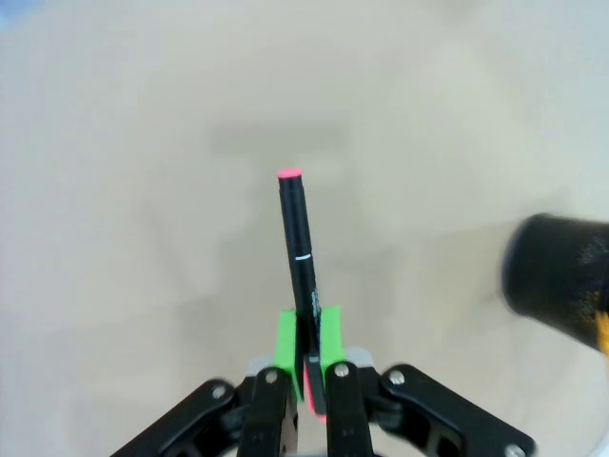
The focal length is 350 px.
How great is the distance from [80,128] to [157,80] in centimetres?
5.9

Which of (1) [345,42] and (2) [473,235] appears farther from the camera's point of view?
(2) [473,235]

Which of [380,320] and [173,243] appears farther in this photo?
[380,320]

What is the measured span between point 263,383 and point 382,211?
0.14m

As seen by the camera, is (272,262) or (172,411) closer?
(172,411)

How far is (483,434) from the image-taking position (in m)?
0.07

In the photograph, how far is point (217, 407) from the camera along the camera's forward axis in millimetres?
95

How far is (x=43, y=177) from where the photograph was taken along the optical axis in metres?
0.18

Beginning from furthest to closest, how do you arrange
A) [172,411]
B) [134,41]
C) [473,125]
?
[473,125]
[134,41]
[172,411]

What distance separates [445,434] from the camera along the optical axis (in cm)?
7.9

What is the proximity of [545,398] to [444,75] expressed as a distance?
302 mm

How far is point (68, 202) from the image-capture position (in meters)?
0.18

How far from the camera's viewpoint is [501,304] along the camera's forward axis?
229mm

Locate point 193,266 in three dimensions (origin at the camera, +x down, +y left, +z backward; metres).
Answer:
(0.018, 0.067, -0.200)

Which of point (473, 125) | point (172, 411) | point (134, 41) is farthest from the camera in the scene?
point (473, 125)

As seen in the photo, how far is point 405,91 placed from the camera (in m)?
0.20

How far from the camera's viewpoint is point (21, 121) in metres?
0.17

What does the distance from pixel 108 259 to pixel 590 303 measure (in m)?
0.28

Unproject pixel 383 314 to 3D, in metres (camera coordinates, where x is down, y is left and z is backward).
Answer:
(0.051, -0.050, -0.217)

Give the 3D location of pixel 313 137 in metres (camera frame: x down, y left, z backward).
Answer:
(-0.058, -0.005, -0.198)

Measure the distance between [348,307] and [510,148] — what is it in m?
0.16

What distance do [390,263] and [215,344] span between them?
122 millimetres

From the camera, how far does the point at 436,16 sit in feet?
0.64
